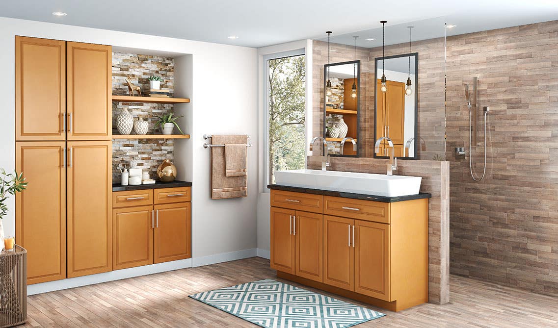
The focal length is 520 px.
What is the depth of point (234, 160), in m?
5.97
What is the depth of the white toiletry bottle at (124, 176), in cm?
535.9
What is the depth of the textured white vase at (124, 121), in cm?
536.3
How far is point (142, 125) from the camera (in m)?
5.47
